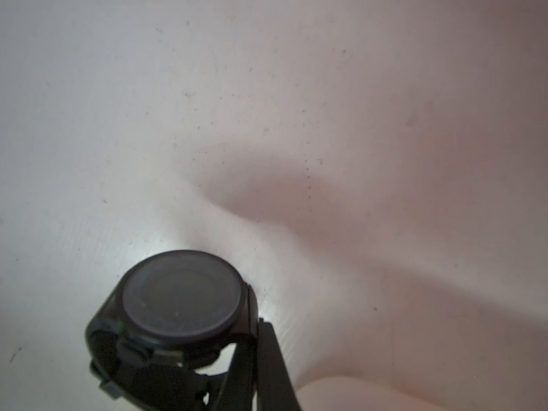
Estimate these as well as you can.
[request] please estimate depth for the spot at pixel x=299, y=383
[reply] 14.1 centimeters
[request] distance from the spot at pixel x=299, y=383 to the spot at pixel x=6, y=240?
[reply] 20.6 centimeters
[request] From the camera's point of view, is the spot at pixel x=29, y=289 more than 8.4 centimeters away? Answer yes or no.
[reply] yes
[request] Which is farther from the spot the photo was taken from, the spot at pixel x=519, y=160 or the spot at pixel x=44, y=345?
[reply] the spot at pixel x=44, y=345
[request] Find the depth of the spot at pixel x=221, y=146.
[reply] 12.1 centimeters
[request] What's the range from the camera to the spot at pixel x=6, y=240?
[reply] 13.8 centimeters
